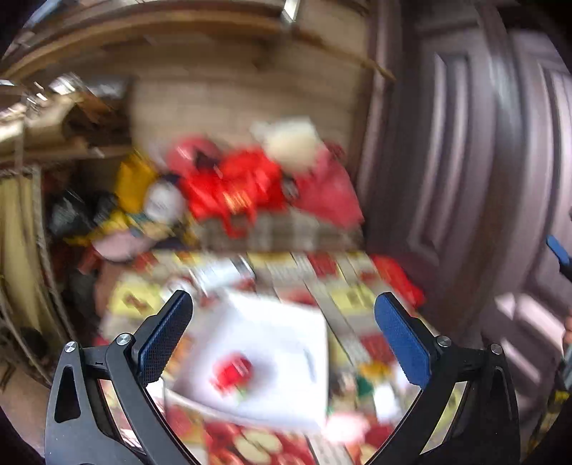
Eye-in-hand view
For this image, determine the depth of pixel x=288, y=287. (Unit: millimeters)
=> 660 mm
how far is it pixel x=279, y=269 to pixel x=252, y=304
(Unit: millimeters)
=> 227 mm
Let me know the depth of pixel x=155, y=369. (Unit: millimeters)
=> 64 mm
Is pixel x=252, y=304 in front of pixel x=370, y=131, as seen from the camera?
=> yes
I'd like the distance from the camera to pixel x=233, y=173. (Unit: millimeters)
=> 808 mm
